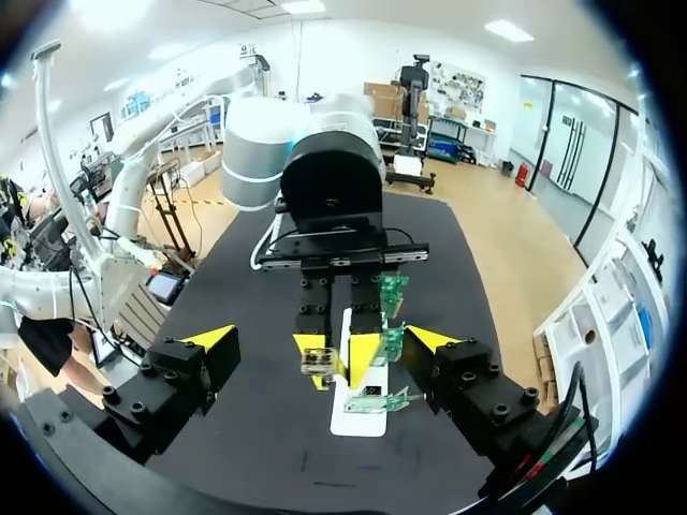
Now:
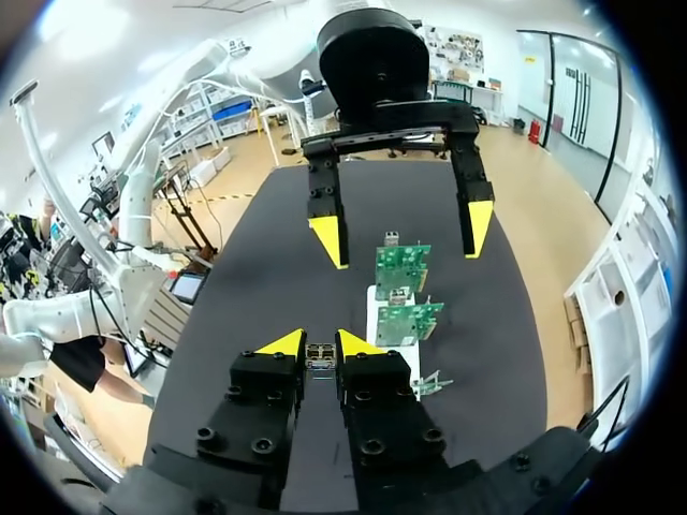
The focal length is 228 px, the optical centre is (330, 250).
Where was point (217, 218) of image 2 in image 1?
[199, 221]
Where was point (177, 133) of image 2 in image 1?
[174, 129]
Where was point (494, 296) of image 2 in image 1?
[462, 327]
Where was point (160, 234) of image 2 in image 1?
[143, 227]
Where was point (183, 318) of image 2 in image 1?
[157, 317]
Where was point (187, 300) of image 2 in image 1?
[162, 300]
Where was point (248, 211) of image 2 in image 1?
[234, 223]
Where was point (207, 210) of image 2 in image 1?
[191, 212]
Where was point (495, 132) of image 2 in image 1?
[483, 172]
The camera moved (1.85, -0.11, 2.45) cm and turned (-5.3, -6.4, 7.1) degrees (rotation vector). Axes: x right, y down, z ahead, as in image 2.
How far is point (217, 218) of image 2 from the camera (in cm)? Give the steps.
In image 1: (199, 221)
Lens distortion: too large to triangulate
Estimated depth ≈ 206.6 cm
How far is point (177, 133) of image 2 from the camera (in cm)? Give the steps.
In image 1: (174, 129)
Lens distortion: too large to triangulate
Estimated depth ≈ 239.9 cm
